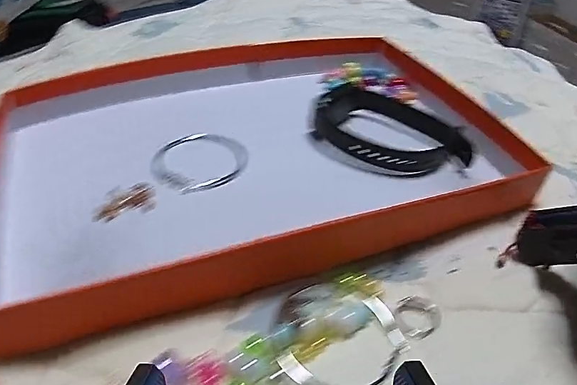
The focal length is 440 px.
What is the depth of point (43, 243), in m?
0.192
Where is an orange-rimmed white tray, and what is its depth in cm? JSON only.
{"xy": [49, 273], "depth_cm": 18.0}
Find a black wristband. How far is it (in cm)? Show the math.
Location: (334, 109)
Edges: (316, 103), (446, 159)
Span in the image = √((446 - 316)² + (159 - 103)²) = 142 px
True span ≈ 8.5 cm
Distance from the camera = focal length × true span / span in the image = 440 × 8.5 / 142 = 26.3 cm
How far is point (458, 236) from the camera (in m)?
0.213
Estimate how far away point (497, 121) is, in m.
0.248
